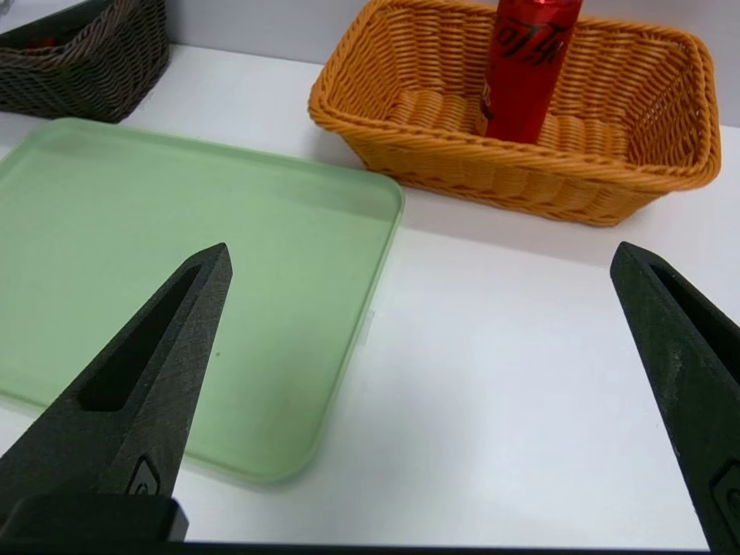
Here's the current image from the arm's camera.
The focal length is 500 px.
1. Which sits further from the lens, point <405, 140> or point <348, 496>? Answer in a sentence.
Comparing how far point <348, 496> and point <405, 140> are from the camera, the farther is point <405, 140>.
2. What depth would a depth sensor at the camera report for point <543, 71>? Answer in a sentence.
The picture puts point <543, 71> at a depth of 36 cm.
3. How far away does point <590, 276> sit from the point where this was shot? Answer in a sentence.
The distance from the camera to point <590, 276> is 38 cm.
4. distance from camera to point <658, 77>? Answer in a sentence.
The camera sees point <658, 77> at a depth of 43 cm.
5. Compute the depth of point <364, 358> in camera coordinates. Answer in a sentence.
In camera coordinates, point <364, 358> has a depth of 35 cm.
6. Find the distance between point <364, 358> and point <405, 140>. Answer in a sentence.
A string stretched from point <364, 358> to point <405, 140> would measure 15 cm.
